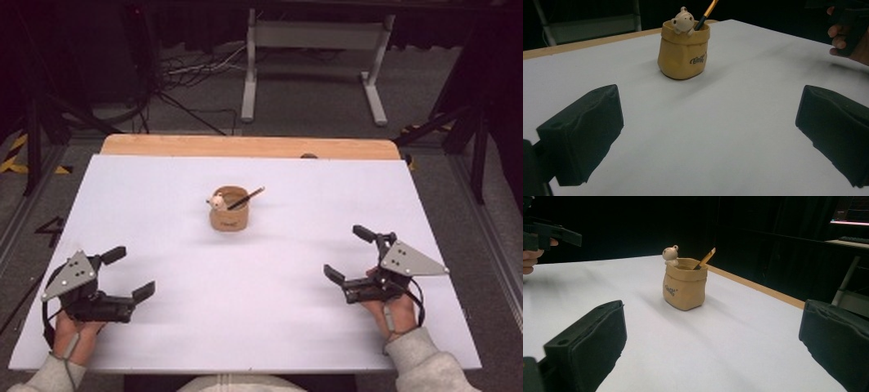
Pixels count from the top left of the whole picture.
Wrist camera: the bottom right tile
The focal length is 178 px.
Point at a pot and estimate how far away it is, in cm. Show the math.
Location: (685, 288)
Edges: (663, 282), (704, 286)
Size in pixels = √((704 - 663)² + (286 - 282)²) = 41 px
Physical size ≈ 7.5 cm
Depth = focal length × physical size / size in pixels = 178 × 7.5 / 41 = 32.6 cm
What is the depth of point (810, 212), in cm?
166.6
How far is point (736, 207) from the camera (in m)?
1.633
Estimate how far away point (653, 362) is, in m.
0.207
